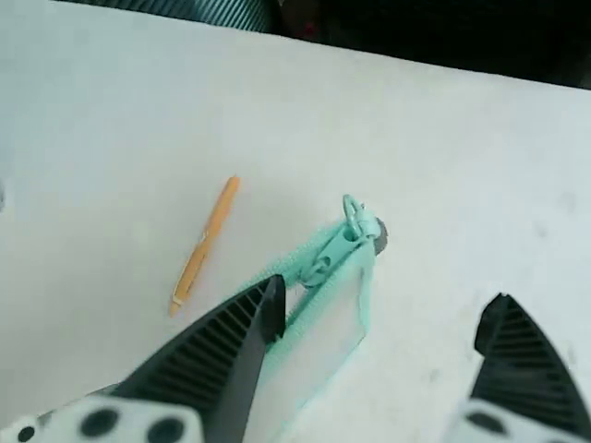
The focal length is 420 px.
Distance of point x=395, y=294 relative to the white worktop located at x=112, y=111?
34.3 cm
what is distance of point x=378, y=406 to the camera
31.5 cm
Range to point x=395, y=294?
34.1 cm
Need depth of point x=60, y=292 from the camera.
37.6 cm
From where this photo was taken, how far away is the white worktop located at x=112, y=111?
44.0 cm
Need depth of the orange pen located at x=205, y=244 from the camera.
37.3 cm
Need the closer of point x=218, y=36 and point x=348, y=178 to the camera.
point x=348, y=178
